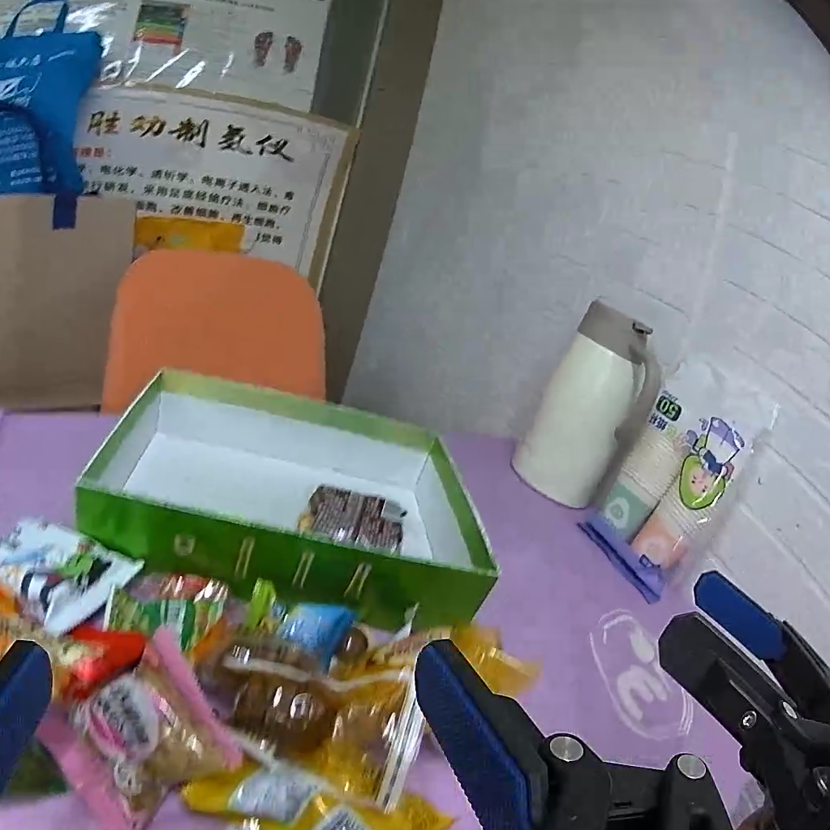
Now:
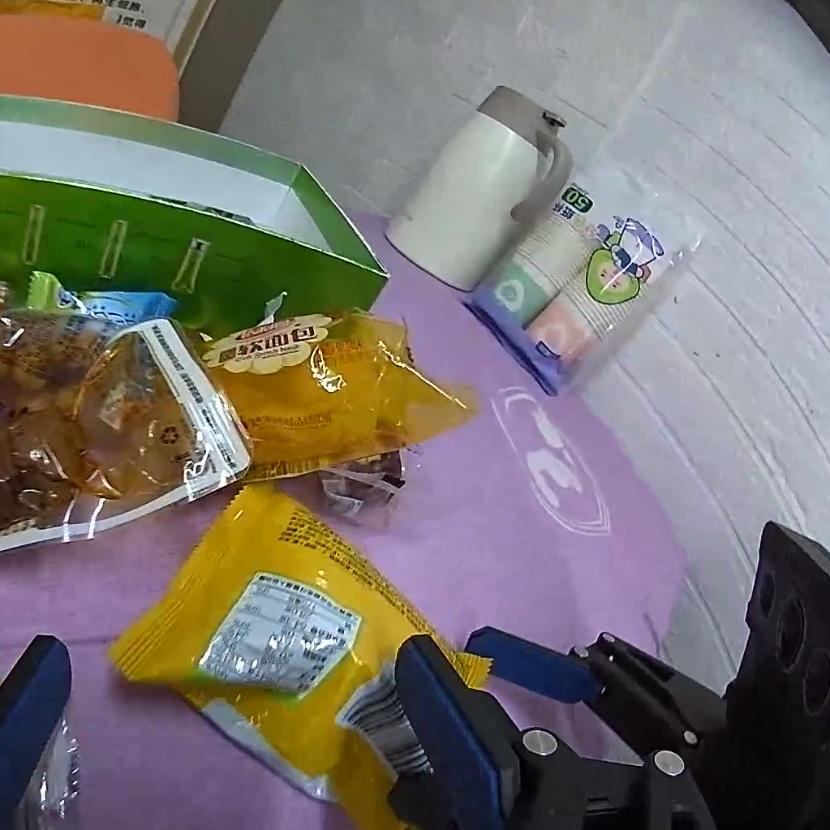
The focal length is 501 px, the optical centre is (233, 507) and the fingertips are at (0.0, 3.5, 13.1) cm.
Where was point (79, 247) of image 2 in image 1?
[277, 564]
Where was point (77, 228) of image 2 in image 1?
[276, 555]
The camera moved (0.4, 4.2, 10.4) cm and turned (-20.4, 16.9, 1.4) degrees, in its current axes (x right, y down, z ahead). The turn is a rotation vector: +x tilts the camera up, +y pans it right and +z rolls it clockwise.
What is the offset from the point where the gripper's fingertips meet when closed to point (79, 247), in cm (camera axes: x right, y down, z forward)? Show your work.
In image 1: (277, 564)
Lens distortion: too large to triangulate
Estimated depth ≈ 19.0 cm
Right of the camera ≈ -6.7 cm
Down from the camera ≈ -11.4 cm
From the fingertips = (right, down, depth) − fingertips = (-6.7, -11.4, 19.0) − (0.0, 3.5, 13.1) = (-6.7, -14.9, 5.9) cm
Between the fingers? no
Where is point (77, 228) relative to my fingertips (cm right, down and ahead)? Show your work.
In image 1: (276, 555)
Lens distortion: too large to triangulate
Estimated depth ≈ 18.2 cm
Right of the camera ≈ -6.7 cm
Down from the camera ≈ -11.9 cm
From the fingertips = (right, down, depth) − fingertips = (-6.7, -11.9, 18.2) − (0.0, 3.5, 13.1) = (-6.7, -15.4, 5.1) cm
Between the fingers? no
